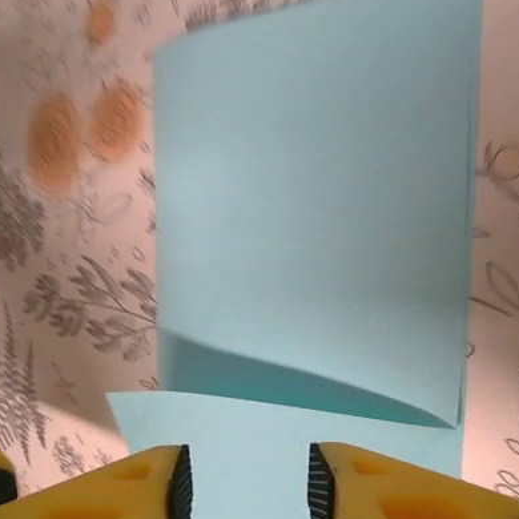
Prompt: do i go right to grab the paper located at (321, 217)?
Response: yes

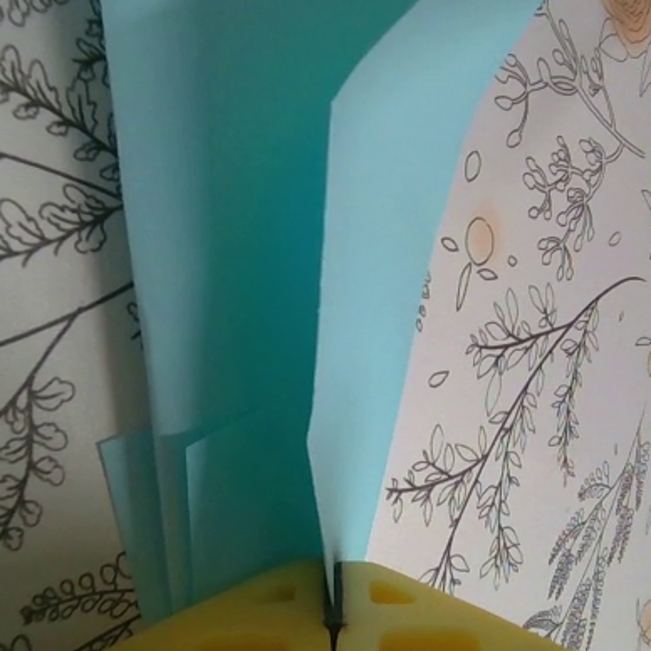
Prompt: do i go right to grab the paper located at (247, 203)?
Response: no

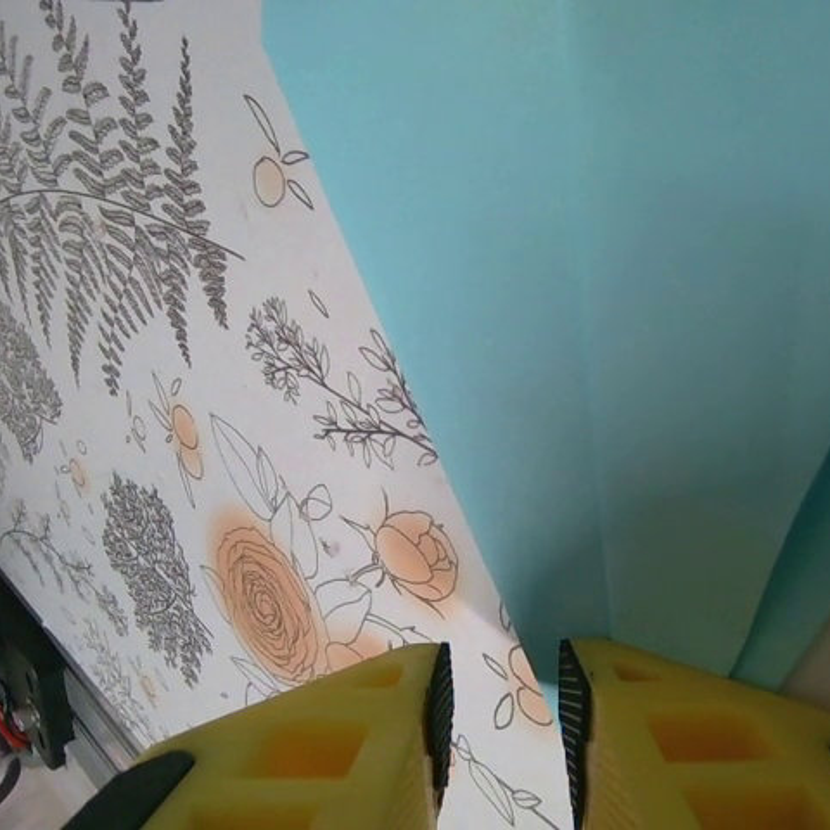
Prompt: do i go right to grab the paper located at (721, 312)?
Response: yes

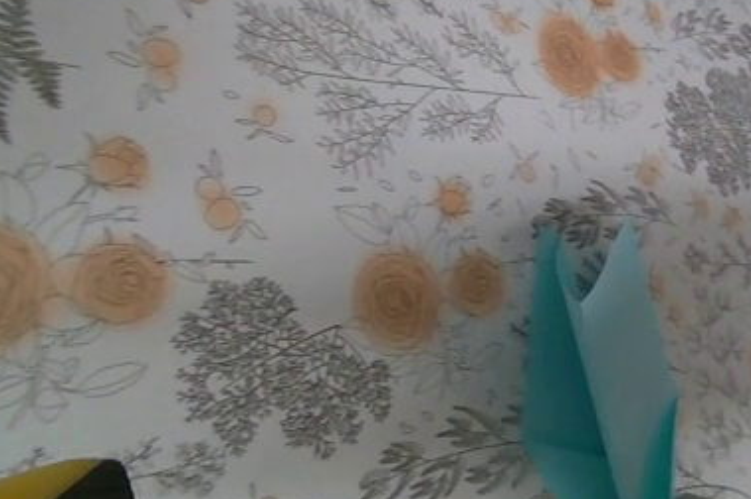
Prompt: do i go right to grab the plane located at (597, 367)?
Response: yes

